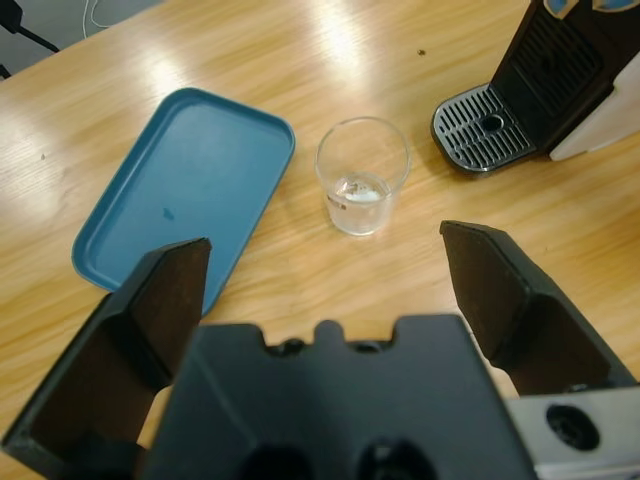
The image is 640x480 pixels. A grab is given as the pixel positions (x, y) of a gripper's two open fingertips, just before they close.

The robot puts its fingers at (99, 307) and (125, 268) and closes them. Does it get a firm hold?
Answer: Yes

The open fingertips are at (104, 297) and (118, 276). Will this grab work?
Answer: Yes

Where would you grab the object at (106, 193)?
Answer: [[123, 142], [167, 148]]

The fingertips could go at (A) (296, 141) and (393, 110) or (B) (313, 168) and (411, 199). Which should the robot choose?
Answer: B

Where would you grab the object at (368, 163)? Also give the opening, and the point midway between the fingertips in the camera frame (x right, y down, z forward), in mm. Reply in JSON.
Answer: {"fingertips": [[317, 198], [406, 202]], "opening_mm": 90, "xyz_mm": [35, -59, 300]}

